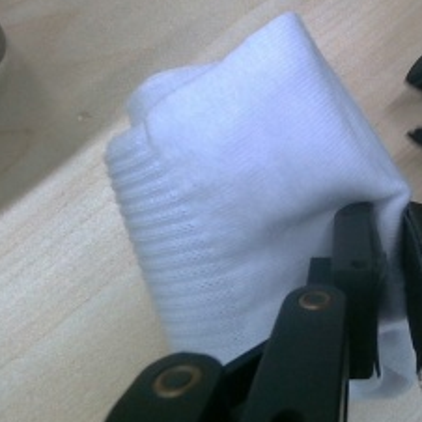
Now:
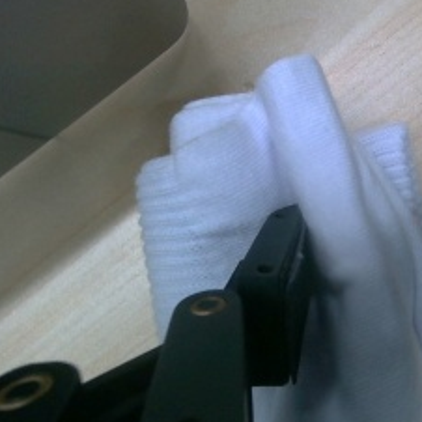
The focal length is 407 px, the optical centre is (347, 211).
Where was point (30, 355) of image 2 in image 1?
out of view
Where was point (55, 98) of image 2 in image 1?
out of view
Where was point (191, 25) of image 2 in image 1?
[12, 51]
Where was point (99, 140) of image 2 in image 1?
out of view
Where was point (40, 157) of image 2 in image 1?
out of view
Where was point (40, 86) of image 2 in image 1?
out of view
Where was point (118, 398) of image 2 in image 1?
on the gripper
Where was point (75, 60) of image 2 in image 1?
out of view
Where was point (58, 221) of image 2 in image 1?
out of view
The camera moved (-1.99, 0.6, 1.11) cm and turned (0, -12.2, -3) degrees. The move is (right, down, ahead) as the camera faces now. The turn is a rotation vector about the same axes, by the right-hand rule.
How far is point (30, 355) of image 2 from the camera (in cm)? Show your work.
Match in image 1: out of view, so can't triangulate
Depth ≈ 11.6 cm
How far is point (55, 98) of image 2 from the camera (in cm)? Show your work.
Match in image 1: out of view, so can't triangulate
Depth ≈ 10.1 cm
